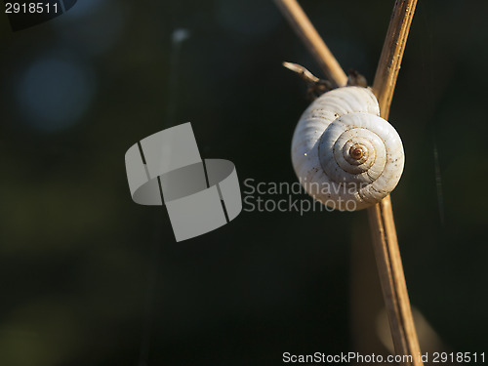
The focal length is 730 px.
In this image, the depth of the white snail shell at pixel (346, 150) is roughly 3 inches.
